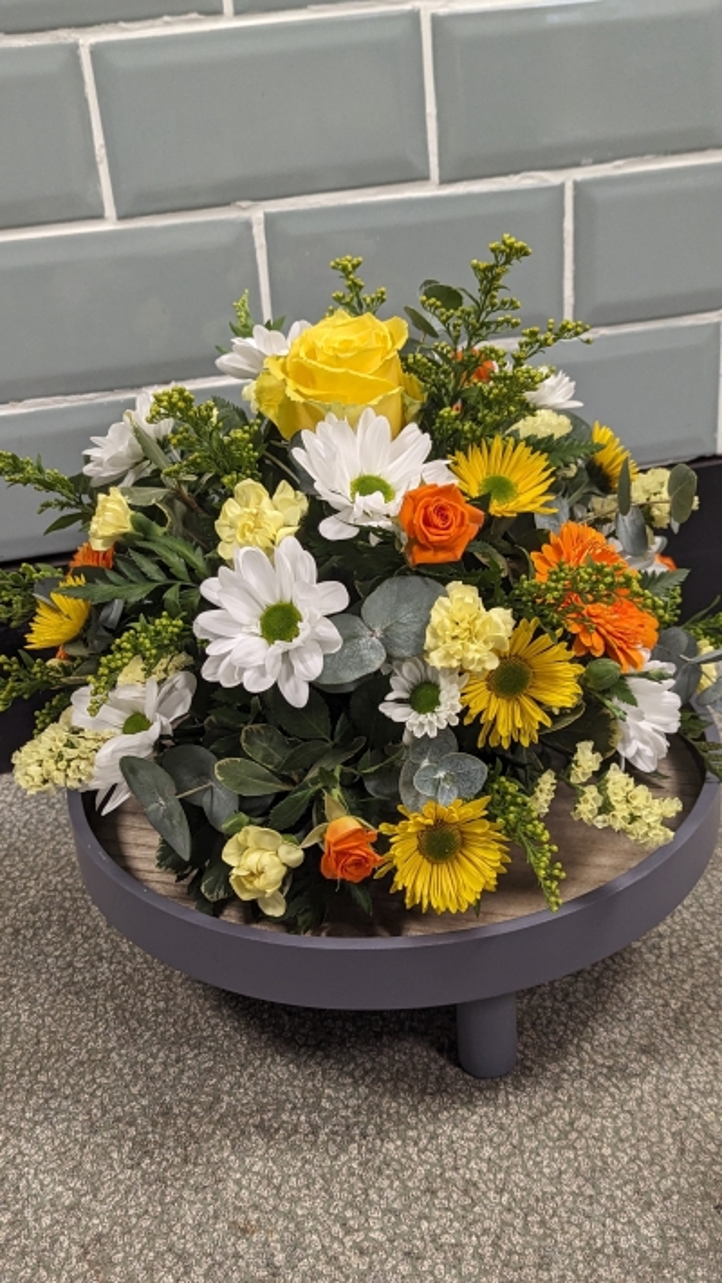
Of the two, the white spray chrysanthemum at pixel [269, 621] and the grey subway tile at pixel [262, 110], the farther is the grey subway tile.
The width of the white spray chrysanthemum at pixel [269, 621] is 6.7 cm.
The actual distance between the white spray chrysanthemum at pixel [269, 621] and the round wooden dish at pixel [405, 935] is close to 15.5 cm.
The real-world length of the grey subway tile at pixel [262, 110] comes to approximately 19.0 cm.
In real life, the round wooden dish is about 26.2 cm long.
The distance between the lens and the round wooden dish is 71.9 cm.
